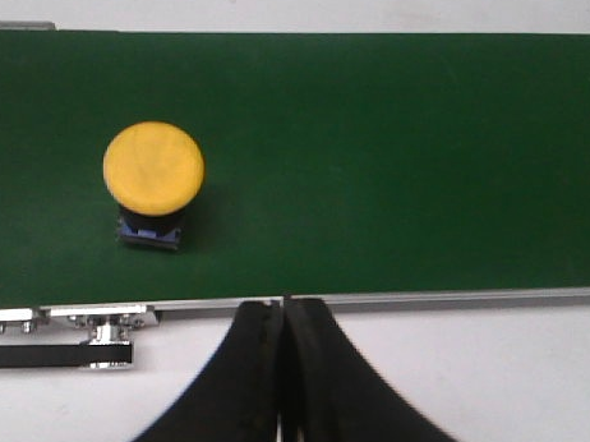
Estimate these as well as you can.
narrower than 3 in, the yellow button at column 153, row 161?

yes

